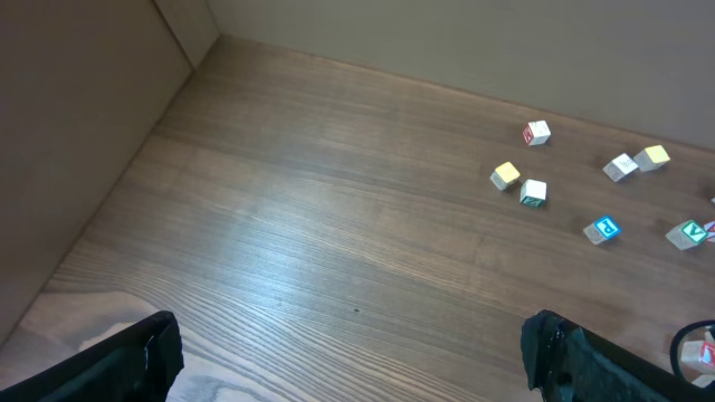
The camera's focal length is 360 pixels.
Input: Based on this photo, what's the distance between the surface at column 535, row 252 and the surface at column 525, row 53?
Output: ~32.1 centimetres
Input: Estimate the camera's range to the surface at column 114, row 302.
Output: ~56.2 centimetres
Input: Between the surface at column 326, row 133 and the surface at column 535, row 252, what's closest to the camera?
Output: The surface at column 535, row 252
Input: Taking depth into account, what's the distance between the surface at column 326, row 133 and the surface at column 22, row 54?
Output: ~42.9 centimetres
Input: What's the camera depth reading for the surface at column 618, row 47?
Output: ~52.1 centimetres
